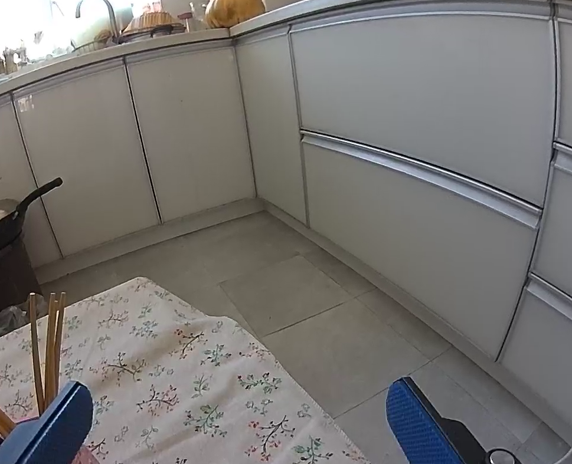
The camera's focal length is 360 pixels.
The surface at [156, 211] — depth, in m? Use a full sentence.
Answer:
Measured from the camera, the surface at [156, 211] is 1.315 m away.
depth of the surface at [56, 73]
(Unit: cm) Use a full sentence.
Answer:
In this image, the depth of the surface at [56, 73] is roughly 95.2 cm.
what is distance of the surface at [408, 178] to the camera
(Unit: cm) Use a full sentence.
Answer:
The depth of the surface at [408, 178] is 73.5 cm.
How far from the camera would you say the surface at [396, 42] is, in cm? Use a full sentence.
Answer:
The camera is separated from the surface at [396, 42] by 62.7 cm.
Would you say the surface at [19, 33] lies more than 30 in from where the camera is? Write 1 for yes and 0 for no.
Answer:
1
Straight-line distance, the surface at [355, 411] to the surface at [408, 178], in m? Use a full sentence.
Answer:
From the surface at [355, 411] to the surface at [408, 178] it is 0.486 m.
